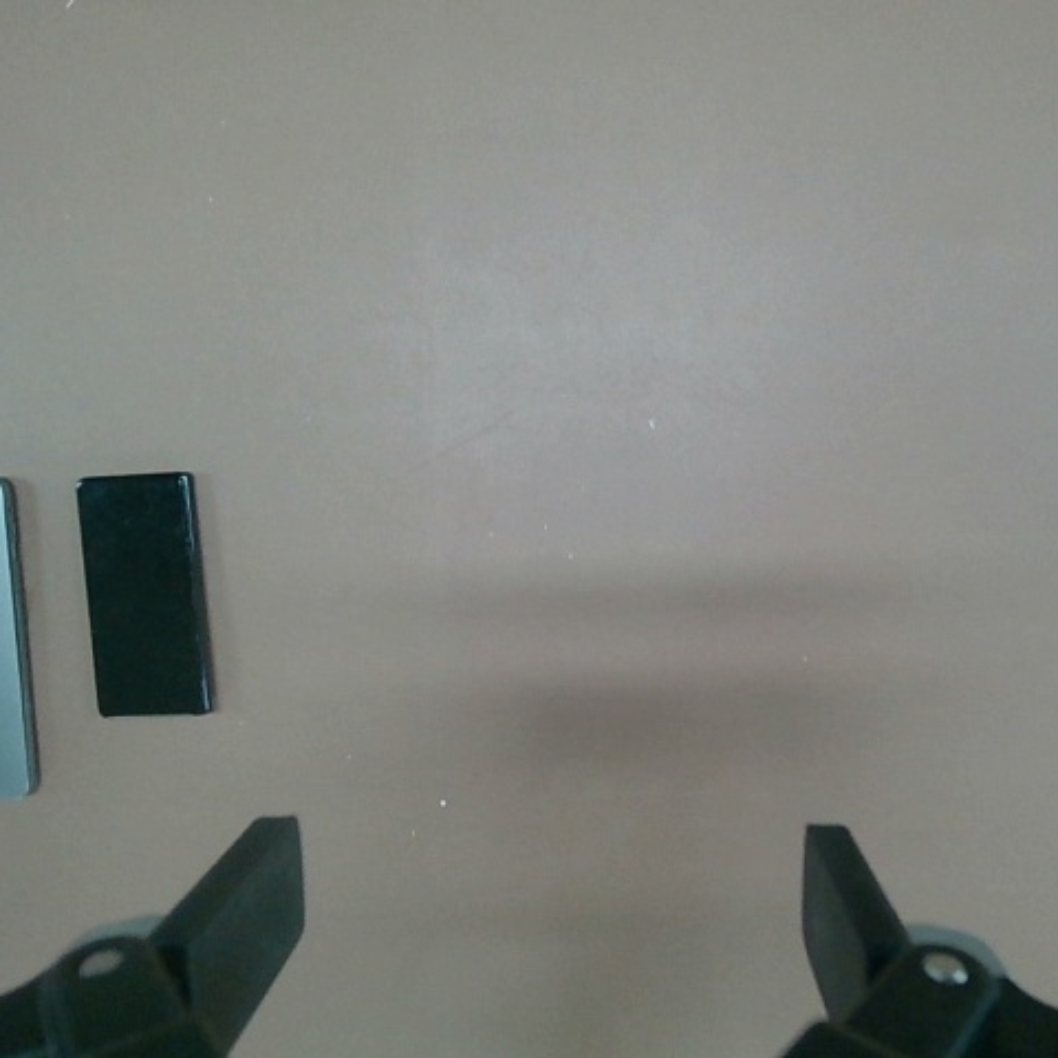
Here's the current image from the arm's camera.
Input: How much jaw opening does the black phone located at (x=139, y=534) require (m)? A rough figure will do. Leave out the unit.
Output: 0.08
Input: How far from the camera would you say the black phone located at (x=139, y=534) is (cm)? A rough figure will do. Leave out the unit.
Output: 54
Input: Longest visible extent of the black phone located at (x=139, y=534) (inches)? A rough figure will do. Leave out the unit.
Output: 6
